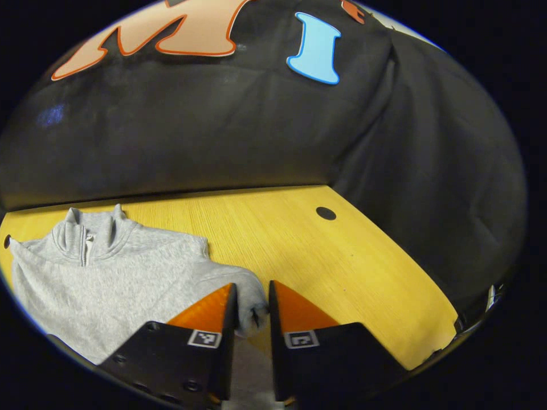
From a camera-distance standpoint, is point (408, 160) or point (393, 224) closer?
point (408, 160)

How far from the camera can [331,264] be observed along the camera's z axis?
0.935ft

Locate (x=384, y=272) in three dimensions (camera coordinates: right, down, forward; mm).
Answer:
(224, 148, 292)

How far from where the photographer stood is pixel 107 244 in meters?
0.171

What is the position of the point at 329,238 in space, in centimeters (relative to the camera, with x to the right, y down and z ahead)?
(11.3, 7.5, 34.8)

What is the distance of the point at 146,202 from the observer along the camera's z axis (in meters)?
0.297

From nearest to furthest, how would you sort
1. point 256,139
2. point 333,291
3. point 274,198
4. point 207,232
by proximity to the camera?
point 333,291 < point 207,232 < point 256,139 < point 274,198

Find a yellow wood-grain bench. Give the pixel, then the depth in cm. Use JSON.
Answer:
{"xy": [336, 267], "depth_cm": 28.0}

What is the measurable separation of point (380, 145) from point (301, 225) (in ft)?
1.503

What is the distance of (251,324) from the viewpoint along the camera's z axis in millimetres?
100

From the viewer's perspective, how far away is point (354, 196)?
2.043ft

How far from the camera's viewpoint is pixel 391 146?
51.9 centimetres

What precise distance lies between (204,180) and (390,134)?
0.621 m

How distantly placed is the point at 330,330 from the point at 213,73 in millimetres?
368

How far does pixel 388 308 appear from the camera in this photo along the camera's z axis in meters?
0.217

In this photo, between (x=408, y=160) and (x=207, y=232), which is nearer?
(x=207, y=232)

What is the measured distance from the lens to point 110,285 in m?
0.132

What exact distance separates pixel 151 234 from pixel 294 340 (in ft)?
0.828
